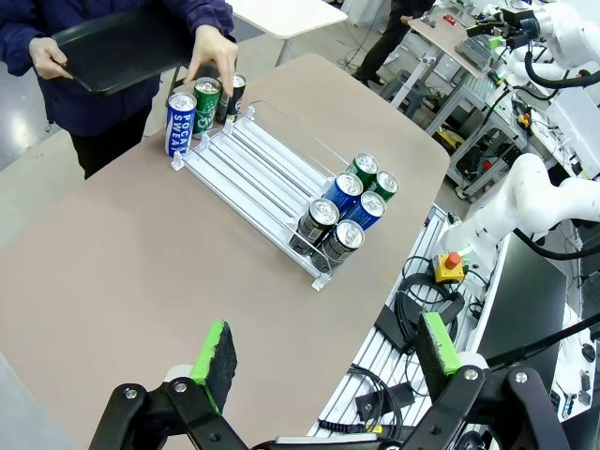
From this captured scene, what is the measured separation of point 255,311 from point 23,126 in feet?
6.29

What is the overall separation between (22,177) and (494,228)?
2.05m

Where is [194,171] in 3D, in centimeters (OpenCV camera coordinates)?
(-20.8, -11.5, 64.6)

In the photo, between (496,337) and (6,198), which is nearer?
(496,337)

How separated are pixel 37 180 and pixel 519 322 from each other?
2.14 metres

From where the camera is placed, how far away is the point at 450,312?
0.83 meters

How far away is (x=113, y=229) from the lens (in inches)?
21.08

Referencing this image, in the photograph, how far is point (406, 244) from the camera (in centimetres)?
76.0

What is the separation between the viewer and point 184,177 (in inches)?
25.04

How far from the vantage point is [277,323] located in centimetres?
56.2

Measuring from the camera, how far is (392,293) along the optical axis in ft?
2.79

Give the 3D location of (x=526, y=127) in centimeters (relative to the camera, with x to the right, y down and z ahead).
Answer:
(146.6, -65.4, 178.2)

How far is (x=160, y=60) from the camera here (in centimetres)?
57.2

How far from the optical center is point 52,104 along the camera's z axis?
644mm

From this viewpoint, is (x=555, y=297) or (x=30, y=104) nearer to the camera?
(x=555, y=297)

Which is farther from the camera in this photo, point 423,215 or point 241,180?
point 423,215

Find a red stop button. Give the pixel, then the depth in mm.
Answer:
(452,260), 862 mm

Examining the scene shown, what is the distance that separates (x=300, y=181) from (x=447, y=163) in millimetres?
556
